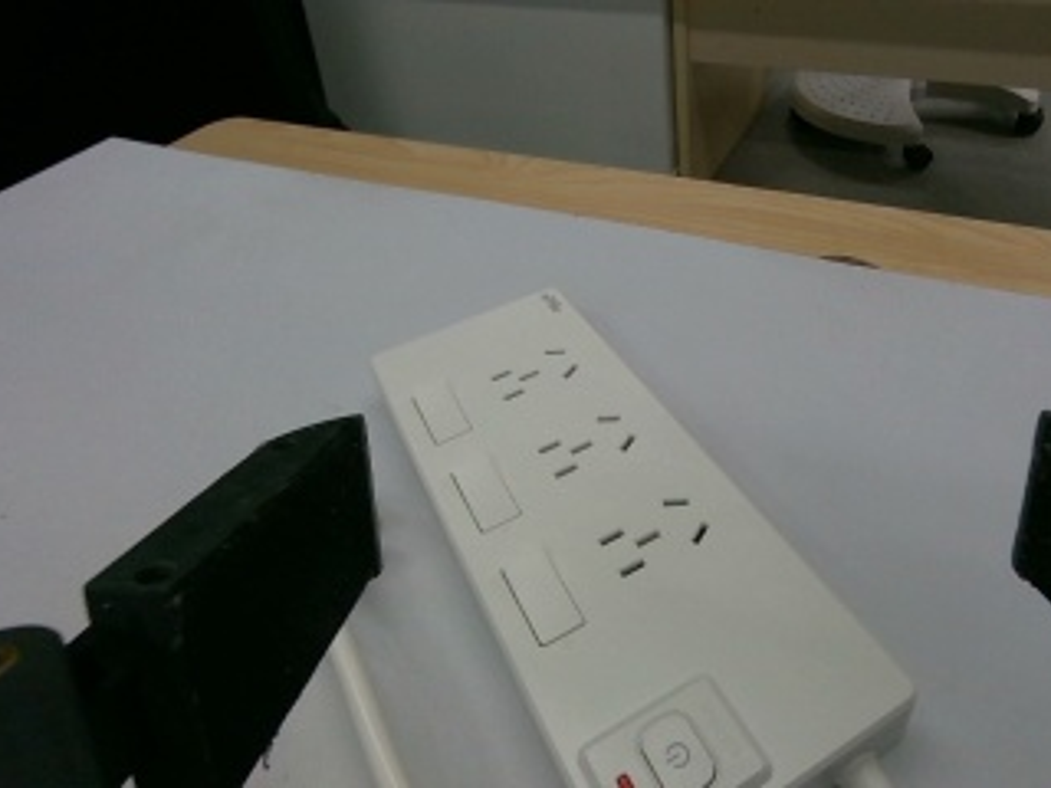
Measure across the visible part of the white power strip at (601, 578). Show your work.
Actual size ≈ 8.6 cm
Opposite edges: (509, 662), (718, 473)
Size in the image = √((718 − 509)² + (662 − 473)²) = 282 px
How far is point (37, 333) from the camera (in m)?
0.362
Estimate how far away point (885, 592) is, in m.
0.223
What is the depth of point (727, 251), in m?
0.368
